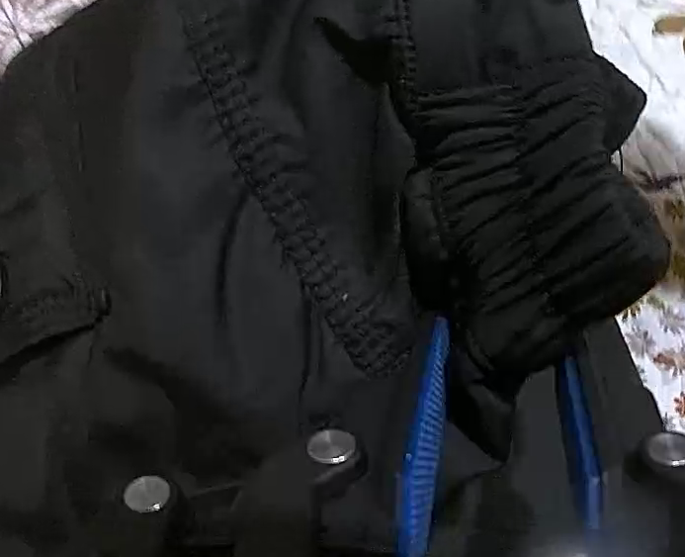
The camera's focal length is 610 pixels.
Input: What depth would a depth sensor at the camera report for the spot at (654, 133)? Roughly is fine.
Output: Roughly 27 centimetres
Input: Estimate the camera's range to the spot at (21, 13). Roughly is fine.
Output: Roughly 36 centimetres
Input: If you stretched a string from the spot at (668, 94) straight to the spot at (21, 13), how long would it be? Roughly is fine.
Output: Roughly 42 centimetres
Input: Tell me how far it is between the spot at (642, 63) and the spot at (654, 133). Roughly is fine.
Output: Roughly 5 centimetres
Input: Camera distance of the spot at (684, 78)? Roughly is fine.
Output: Roughly 28 centimetres
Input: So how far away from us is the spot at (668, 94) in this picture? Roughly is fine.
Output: Roughly 28 centimetres
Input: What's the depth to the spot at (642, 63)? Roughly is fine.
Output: Roughly 29 centimetres
